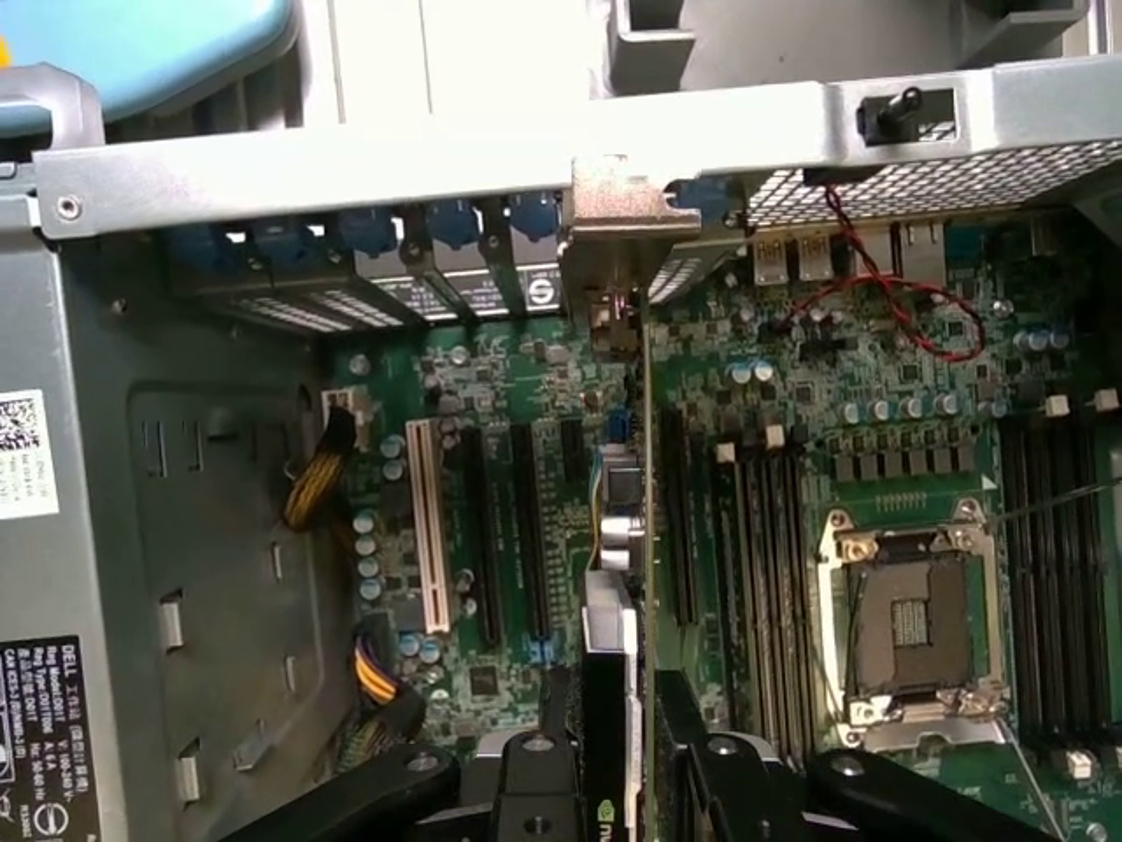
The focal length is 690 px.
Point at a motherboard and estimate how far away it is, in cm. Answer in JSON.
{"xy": [788, 386], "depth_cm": 28.8}
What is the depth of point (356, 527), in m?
0.281
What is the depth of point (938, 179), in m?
0.208
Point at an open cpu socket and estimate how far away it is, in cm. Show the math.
Location: (903, 613)
Edge pixels: (903, 528), (919, 743)
Size in the image = √((919 − 903)² + (743 − 528)²) = 216 px
Real size ≈ 9.0 cm
Distance from the camera = focal length × real size ÷ size in the image = 690 × 9.0 ÷ 216 = 28.8 cm
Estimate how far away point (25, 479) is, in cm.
14.0
